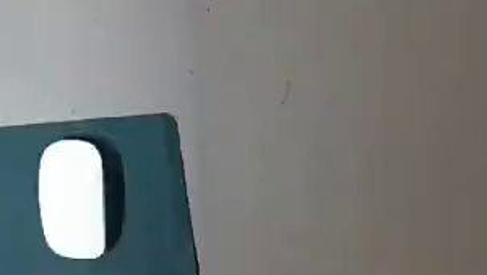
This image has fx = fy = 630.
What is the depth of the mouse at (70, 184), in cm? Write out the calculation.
Physical size ≈ 11.0 cm
Edges: (69, 138), (74, 257)
Size in pixels = √((74 − 69)² + (257 − 138)²) = 119 px
Distance = focal length × physical size ÷ size in pixels = 630 × 11.0 ÷ 119 = 58.2 cm
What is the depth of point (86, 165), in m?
0.560
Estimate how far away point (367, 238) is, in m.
0.585
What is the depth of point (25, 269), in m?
0.606
